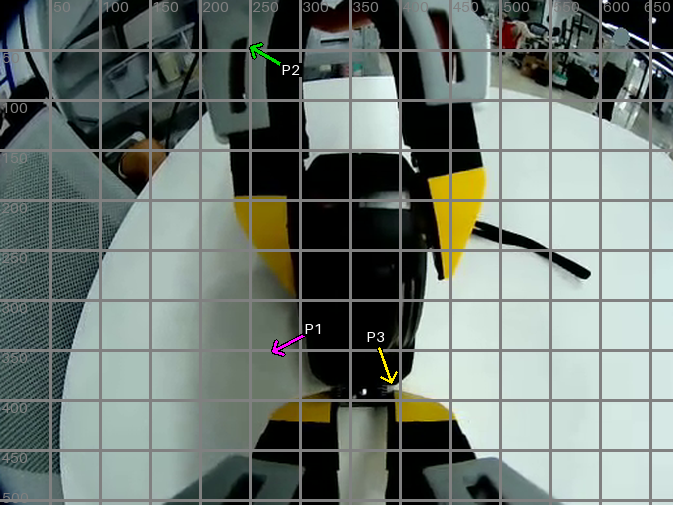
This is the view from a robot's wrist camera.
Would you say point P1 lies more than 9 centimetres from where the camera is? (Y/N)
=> Y
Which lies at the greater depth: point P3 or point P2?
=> Point P3
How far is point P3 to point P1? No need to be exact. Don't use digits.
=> Seven centimetres
